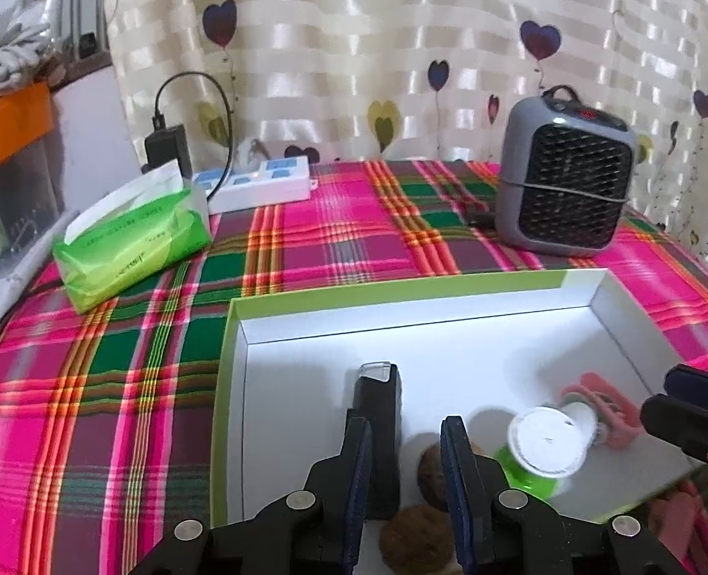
Quick check: how far is point (441, 384) from point (438, 502) in inches? Return JSON.
Answer:
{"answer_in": 2.9}
distance from point (621, 202) to point (668, 142) in inches? Return JSON.
Answer:
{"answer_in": 20.5}
I want the one farther from the camera, point (438, 502) or point (668, 142). Return JSON.
Answer:
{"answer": "point (668, 142)"}
